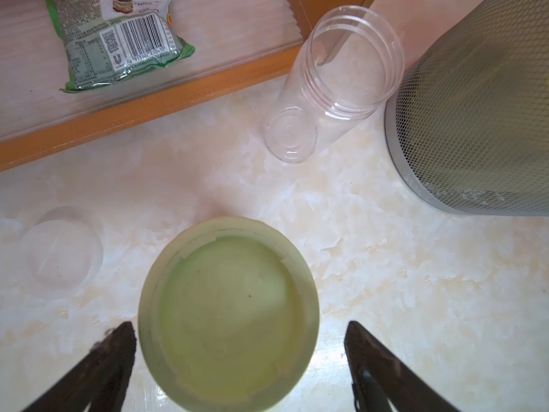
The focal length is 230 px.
[request] What's the distance between the gripper's fingertips and the green packet at x=119, y=43? Tell me briefly.
[reply] Around 23.6 centimetres, I'd say.
